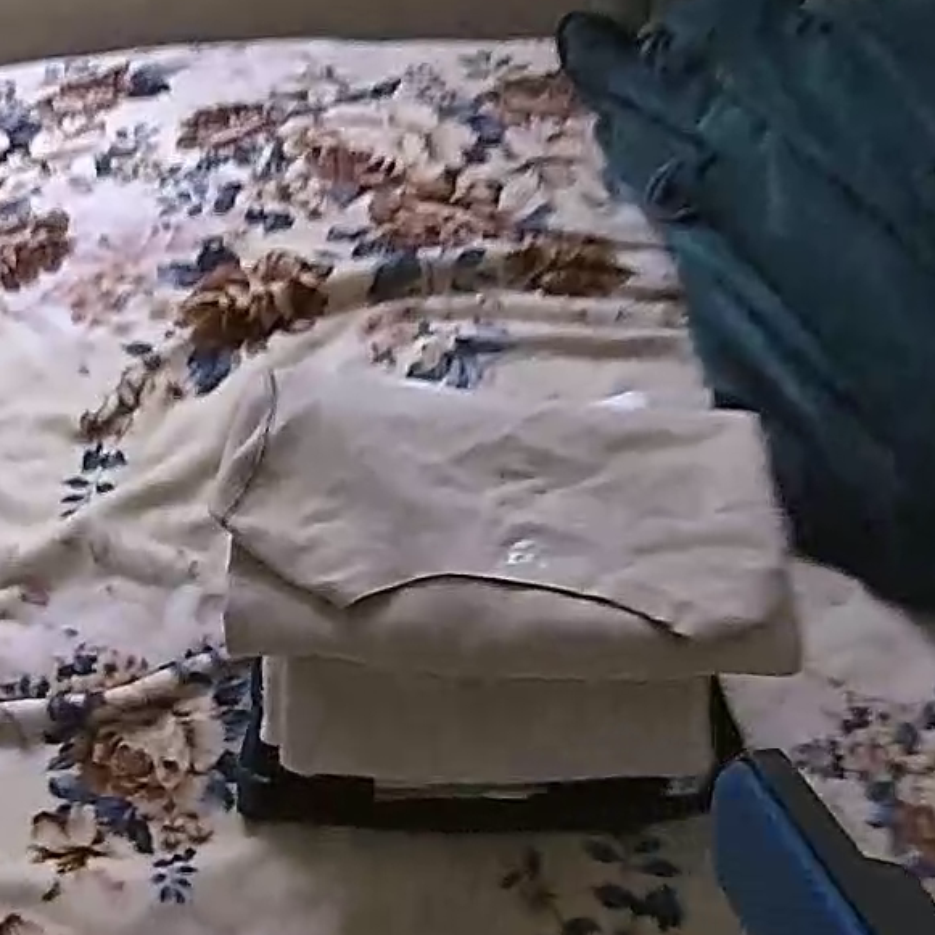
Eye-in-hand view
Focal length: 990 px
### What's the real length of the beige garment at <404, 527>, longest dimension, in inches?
Roughly 10.9 in at its longest.

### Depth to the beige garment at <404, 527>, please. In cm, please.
I'd say 46.4 cm.

